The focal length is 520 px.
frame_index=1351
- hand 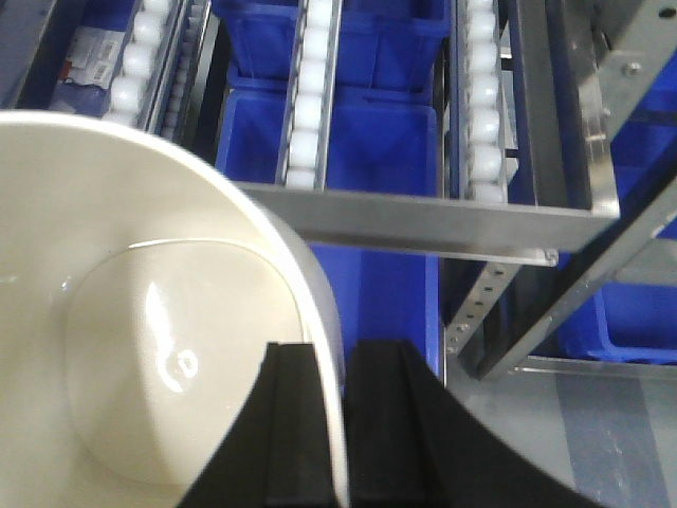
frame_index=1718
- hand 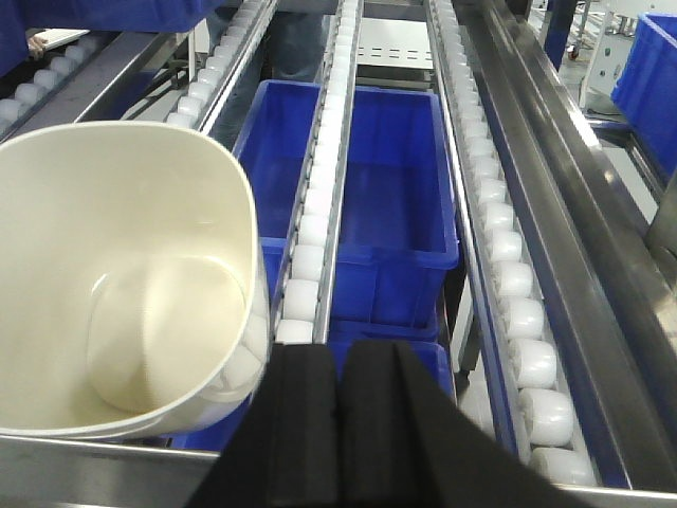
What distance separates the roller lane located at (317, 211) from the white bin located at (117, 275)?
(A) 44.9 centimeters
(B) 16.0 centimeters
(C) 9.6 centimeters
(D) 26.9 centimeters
B
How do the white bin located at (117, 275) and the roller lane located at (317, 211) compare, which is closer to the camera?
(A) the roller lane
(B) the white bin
B
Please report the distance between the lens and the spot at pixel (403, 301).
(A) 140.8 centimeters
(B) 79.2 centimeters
B
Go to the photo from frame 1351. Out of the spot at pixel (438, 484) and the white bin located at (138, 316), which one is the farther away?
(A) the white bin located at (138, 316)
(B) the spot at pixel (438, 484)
A
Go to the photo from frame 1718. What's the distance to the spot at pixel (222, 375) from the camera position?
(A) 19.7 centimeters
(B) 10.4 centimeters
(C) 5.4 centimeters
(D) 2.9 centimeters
A
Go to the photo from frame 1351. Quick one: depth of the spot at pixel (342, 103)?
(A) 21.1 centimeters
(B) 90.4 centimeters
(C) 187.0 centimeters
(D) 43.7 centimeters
B
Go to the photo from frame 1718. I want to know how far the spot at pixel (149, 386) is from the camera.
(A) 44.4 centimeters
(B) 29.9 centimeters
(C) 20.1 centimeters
B
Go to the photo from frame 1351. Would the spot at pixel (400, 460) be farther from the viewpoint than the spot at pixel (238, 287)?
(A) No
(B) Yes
A
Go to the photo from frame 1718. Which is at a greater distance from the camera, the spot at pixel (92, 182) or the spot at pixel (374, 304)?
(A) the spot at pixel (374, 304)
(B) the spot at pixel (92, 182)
A
